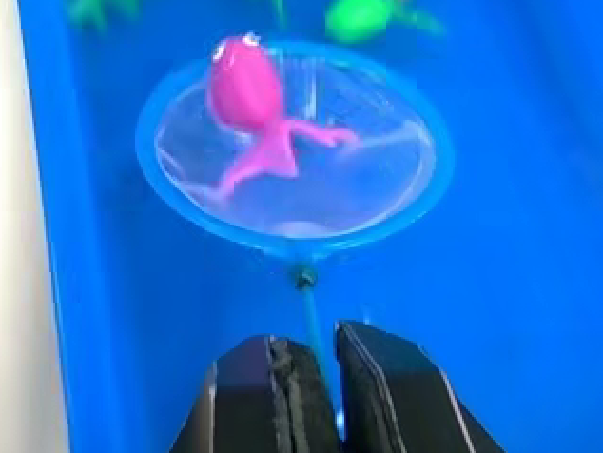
1. Give me the range from the camera to the spot at pixel [58, 246]. In centimetres, please. Say it as you would aloud.
sixteen centimetres
2. Give me the range from the camera to the spot at pixel [354, 103]. In centimetres, please. Say it as you would aloud.
nineteen centimetres
3. Give me the range from the camera to the spot at pixel [94, 240]. In centimetres, please. Say it as you would aloud.
seventeen centimetres
4. Give me the range from the camera to the spot at pixel [54, 35]. In centimetres, please. Say it as you would aloud.
nineteen centimetres
5. Give me the range from the camera to the spot at pixel [449, 436]. In centimetres, please. Say it as you would aloud.
seven centimetres
